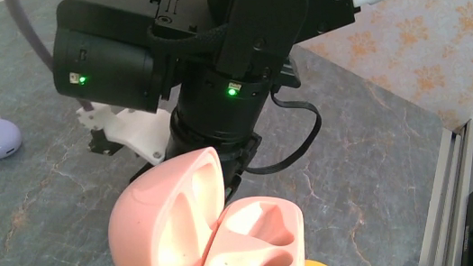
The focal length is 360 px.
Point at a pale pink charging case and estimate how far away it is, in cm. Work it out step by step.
Location: (233, 259)
Edges: (113, 257), (304, 257)
Span in pixels = 304 − 113 = 191 px
Actual span ≈ 3.8 cm
Depth = focal length × actual span ÷ span in pixels = 360 × 3.8 ÷ 191 = 7.2 cm
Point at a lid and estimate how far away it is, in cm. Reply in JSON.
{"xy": [163, 223], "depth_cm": 6.3}
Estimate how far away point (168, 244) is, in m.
0.068
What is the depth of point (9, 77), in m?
0.442
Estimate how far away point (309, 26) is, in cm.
17.6
